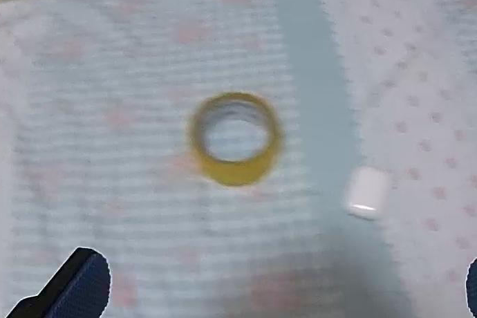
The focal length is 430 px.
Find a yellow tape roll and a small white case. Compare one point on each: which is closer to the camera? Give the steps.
Yellow tape roll: at (236, 139), depth ~ 46.6 cm
Small white case: at (366, 192), depth ~ 42.3 cm
Depths: 42.3 < 46.6
Answer: small white case
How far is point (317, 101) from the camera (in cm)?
48.9
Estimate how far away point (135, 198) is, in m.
0.430
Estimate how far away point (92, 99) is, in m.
0.494
